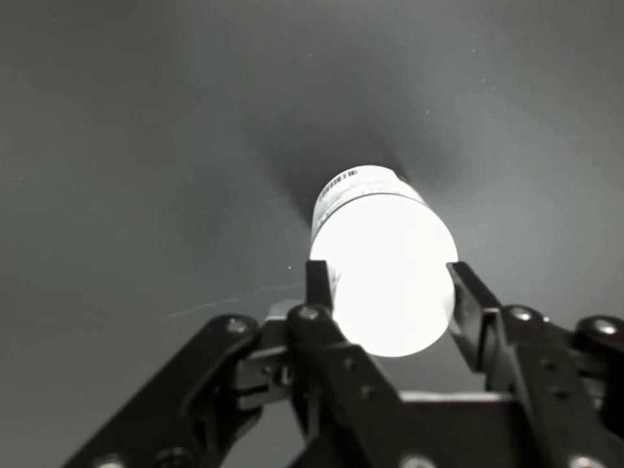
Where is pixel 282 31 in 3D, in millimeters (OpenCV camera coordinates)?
(-14, -97, 230)

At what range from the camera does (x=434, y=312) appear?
172mm

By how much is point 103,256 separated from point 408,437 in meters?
0.241

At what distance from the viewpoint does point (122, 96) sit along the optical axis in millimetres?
244

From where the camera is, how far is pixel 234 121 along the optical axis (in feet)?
0.801

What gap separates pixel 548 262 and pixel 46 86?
0.914ft

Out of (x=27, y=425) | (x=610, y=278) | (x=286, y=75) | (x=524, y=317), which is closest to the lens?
(x=524, y=317)

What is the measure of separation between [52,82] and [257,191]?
11.9 cm

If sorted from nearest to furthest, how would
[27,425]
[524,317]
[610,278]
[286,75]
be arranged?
[524,317] < [286,75] < [610,278] < [27,425]

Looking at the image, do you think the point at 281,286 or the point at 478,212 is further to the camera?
the point at 281,286

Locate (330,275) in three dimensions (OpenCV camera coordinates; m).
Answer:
(0.007, 0.016, 0.182)

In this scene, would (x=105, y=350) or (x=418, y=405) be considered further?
(x=105, y=350)

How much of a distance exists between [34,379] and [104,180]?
14.7cm

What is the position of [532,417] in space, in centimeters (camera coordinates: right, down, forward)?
(3.8, 3.2, 8.3)

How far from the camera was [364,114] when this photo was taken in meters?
0.239

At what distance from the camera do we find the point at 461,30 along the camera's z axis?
22.4 cm

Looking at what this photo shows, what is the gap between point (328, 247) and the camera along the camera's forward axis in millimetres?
188

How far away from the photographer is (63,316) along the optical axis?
28.7 centimetres

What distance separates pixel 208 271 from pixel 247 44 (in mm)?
123

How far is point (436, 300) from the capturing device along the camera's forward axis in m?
0.172

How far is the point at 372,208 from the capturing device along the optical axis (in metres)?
0.186

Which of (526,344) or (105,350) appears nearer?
(526,344)

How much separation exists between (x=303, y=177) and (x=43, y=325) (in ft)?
0.614
